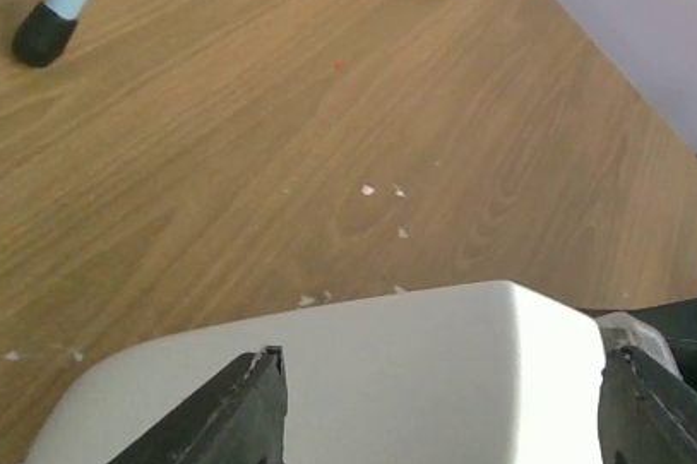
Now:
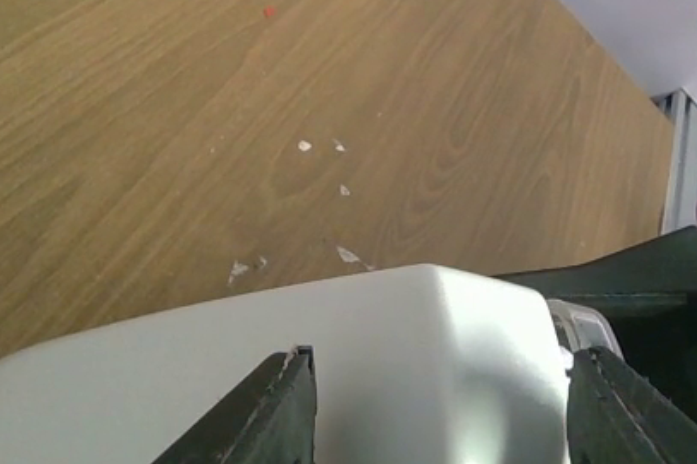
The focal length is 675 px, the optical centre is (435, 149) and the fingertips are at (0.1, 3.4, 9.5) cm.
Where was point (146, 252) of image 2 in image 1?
[226, 280]
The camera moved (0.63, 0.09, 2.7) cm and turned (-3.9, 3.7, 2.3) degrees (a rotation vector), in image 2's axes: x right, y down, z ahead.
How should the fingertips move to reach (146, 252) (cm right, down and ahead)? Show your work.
Match in image 1: (226, 280)
Lens distortion: small
Corrected for the turn = (226, 280) rotated by (3.9, -3.7, -2.3) degrees = (185, 244)
Disparity in x = 185 - 146 = 39 px
Pixels from centre = 185 - 435 = -250 px
Depth = (focal length · move right - pixels from centre · move ahead) / disparity = (675 · 0.63 - (-250) · 2.7) / 39 = (425.25 - (-675)) / 39 = 1100.25 / 39 = 28.2 cm
Right of the camera ≈ -12.2 cm
Down from the camera ≈ 4.4 cm
Offset = (right, down, depth) - fingertips = (-12.2, 4.4, 28.2) - (0.1, 3.4, 9.5) = (-12.3, 1.0, 18.7) cm
Between the fingers? no
